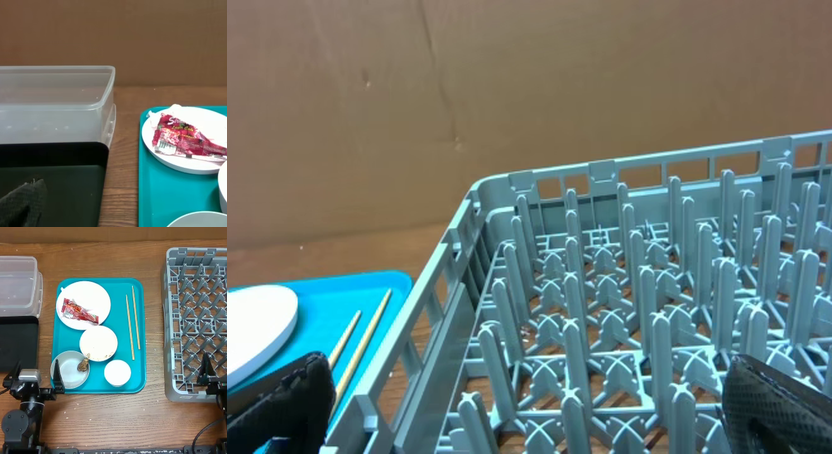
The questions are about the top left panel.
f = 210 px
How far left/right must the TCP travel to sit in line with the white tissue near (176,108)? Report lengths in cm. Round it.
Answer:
Just about 7 cm right.
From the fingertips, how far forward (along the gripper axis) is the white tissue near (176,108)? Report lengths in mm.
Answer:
323 mm from the fingertips.
